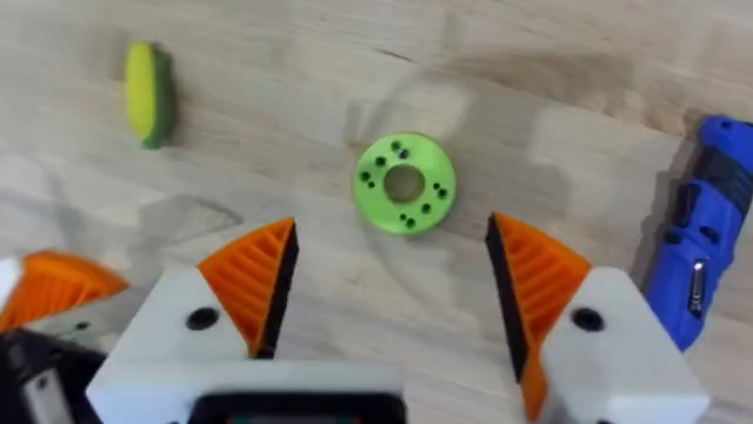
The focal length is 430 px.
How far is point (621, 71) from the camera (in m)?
0.36
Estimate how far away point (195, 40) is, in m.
0.39
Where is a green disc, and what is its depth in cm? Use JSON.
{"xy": [404, 183], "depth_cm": 39.3}
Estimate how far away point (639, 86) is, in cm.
35.7
